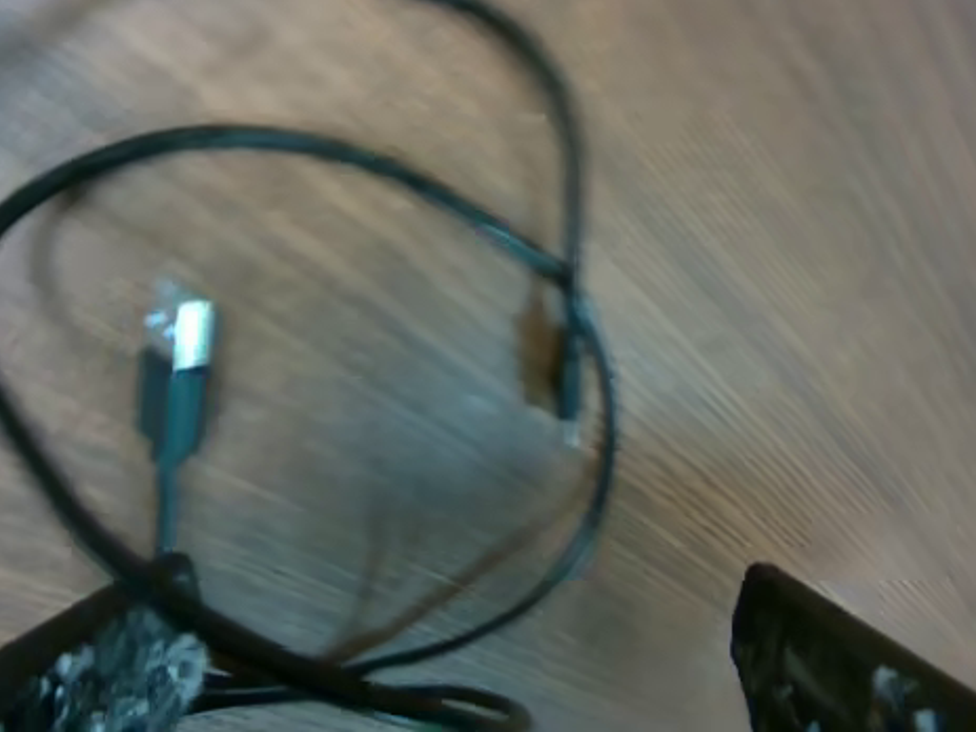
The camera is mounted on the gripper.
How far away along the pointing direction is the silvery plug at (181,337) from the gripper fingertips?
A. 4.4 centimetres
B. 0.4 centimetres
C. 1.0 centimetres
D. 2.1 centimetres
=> A
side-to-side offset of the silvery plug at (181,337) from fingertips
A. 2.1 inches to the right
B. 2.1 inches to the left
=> B
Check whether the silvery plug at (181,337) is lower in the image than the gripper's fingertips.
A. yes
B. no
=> B
